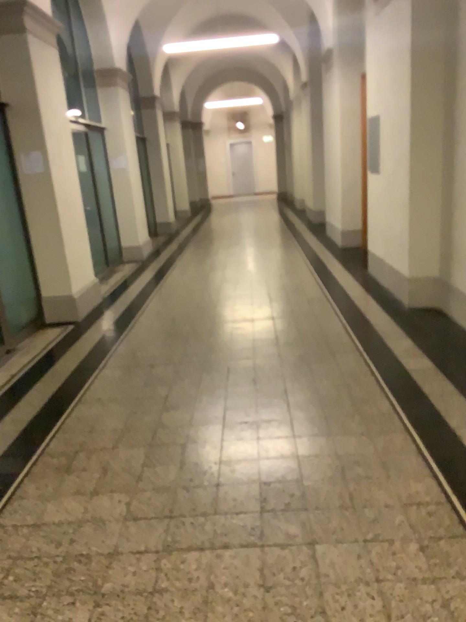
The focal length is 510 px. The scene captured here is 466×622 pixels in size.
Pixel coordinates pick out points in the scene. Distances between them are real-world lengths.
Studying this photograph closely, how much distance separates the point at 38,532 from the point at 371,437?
168 cm

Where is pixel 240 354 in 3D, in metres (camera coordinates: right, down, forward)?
(0.07, 0.40, 4.01)

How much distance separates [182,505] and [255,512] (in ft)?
1.11

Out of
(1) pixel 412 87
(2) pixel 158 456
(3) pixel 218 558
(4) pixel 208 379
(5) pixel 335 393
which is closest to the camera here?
(3) pixel 218 558

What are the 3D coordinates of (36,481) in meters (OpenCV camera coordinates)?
(-0.99, 0.89, 2.56)

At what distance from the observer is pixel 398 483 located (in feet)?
7.56

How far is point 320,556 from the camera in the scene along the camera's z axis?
193 centimetres

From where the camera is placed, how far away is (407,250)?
475cm

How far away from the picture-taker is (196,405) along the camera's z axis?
3.24 m

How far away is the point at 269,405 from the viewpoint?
3.15 metres

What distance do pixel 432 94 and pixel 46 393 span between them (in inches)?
156

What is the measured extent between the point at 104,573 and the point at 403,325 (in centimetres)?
318

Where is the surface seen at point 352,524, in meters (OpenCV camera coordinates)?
(0.49, 0.90, 2.07)

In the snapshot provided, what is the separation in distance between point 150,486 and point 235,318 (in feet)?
8.47

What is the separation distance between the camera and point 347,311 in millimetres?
4812

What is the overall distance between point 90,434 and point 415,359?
2.25 meters

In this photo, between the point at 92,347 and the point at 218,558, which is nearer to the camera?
the point at 218,558

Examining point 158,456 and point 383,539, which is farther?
point 158,456

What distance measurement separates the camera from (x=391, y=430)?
9.00ft

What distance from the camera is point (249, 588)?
1.82 m

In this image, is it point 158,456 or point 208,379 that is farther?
point 208,379

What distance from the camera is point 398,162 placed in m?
4.89

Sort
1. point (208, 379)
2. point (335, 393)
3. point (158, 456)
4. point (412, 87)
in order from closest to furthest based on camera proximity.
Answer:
point (158, 456) → point (335, 393) → point (208, 379) → point (412, 87)
